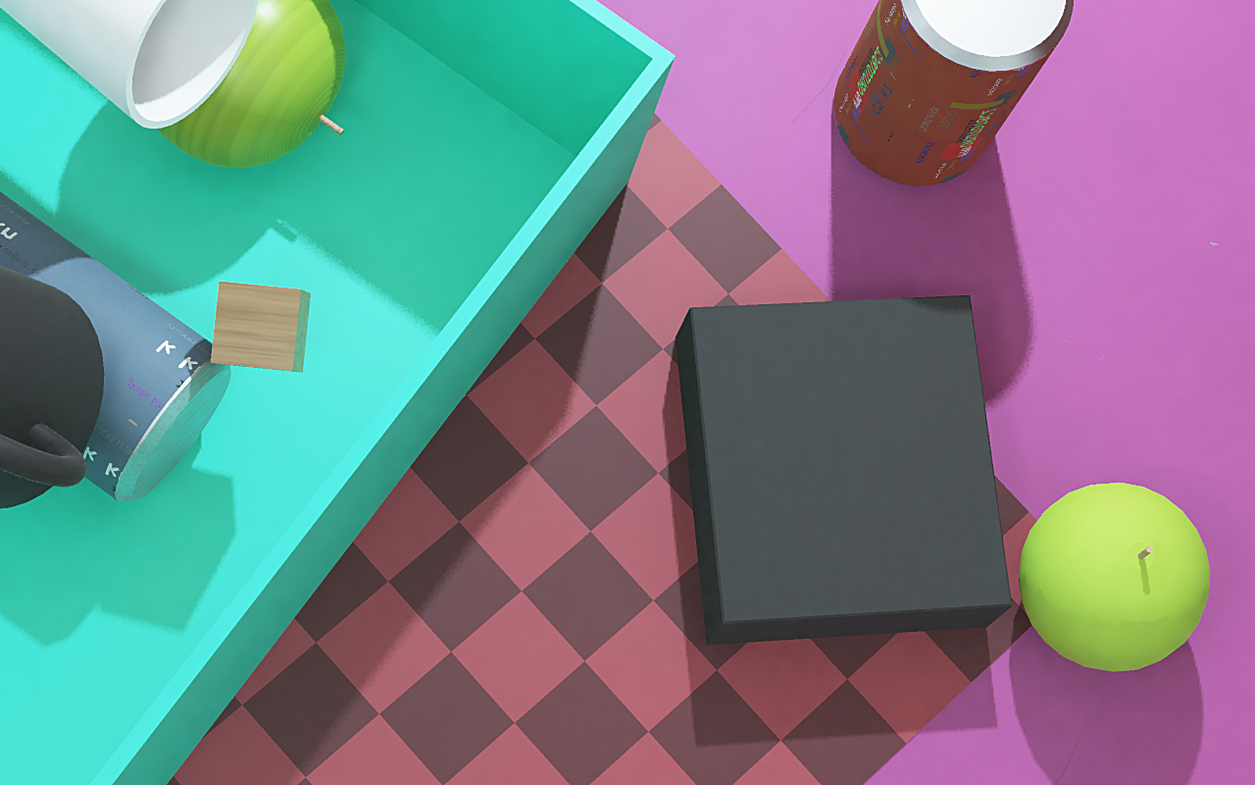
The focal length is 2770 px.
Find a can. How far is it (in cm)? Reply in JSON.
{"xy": [940, 81], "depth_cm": 102.0}
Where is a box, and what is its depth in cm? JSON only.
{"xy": [840, 469], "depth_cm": 103.4}
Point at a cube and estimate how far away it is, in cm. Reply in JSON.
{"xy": [261, 327], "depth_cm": 97.1}
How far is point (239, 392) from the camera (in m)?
1.047
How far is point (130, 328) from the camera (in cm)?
98.3
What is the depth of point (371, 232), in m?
1.074
